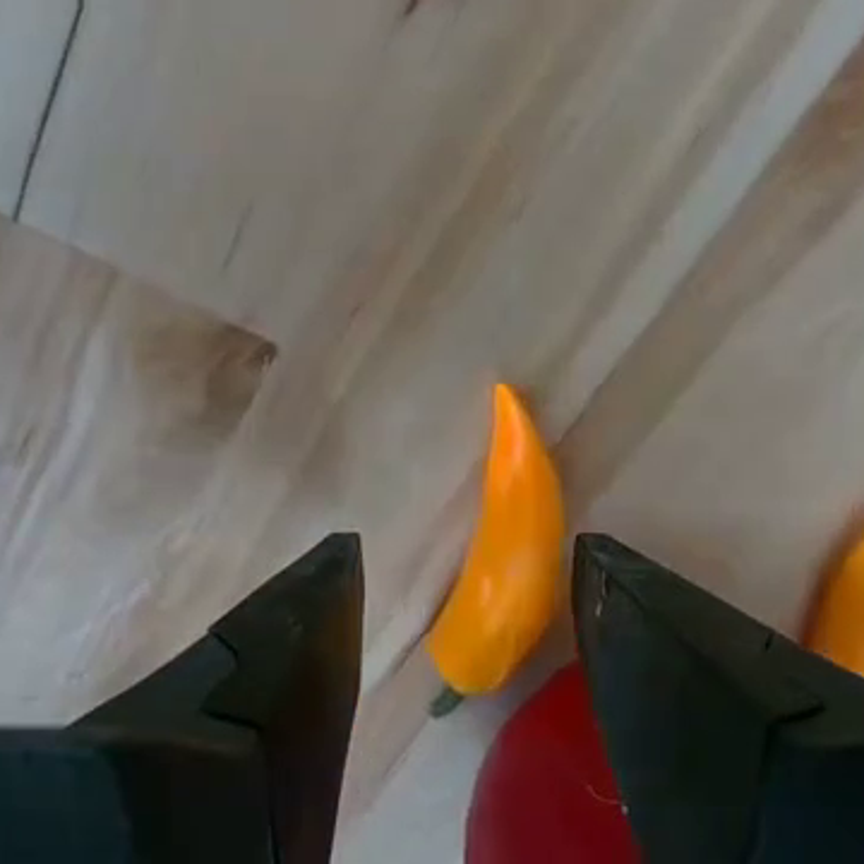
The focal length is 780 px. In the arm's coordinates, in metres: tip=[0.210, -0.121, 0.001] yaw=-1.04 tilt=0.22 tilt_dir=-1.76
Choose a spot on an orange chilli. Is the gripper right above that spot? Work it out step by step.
Orange chilli: pixel (502, 553)
Spot straight below the gripper: (456, 518)
Error right in the picture ≈ 0.006 m
Error up in the picture ≈ -0.004 m
Picture right, in the arm's axes = (cos(yaw), sin(yaw)) = (cos(-1.04), sin(-1.04)) = (0.506, -0.862)
Picture up, in the arm's axes = (-sin(yaw), cos(yaw)) = (0.862, 0.506)
Move = error right * picture right + error up * picture up = 0.006 * (0.506, -0.862) + (-0.004) * (0.862, 0.506) = (0.000, -0.007) m
Target = tip + move = (0.210, -0.121) + (0.000, -0.007) = (0.210, -0.128) m
Distance to move = sqrt(0.000^2 + (-0.007)^2) = 0.007 m
Lined up (within 0.02 m)? 0.007 < 0.02, so yes
